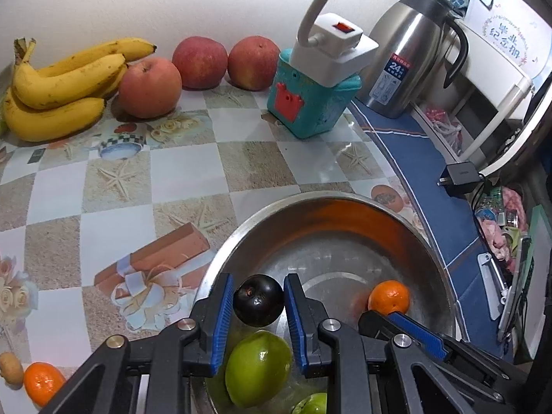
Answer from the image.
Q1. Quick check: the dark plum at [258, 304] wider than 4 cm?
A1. No

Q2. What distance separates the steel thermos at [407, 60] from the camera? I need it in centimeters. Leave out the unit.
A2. 26.3

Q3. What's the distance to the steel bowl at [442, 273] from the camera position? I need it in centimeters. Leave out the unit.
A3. 17.4

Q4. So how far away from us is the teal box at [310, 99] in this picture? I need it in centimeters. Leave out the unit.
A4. 21.4

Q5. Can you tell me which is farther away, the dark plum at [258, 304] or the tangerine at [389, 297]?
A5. tangerine

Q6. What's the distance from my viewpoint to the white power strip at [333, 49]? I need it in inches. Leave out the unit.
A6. 5.8

